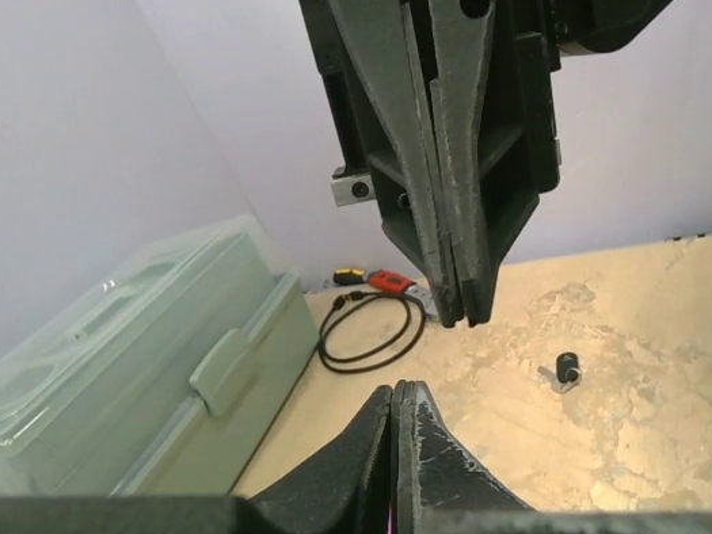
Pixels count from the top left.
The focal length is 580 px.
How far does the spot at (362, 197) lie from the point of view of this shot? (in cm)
20.3cm
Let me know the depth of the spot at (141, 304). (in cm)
63.3cm
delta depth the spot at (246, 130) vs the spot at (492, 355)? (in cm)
32.0cm
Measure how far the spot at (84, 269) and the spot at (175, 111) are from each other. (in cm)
29.6cm
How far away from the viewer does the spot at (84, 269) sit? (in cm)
79.1cm
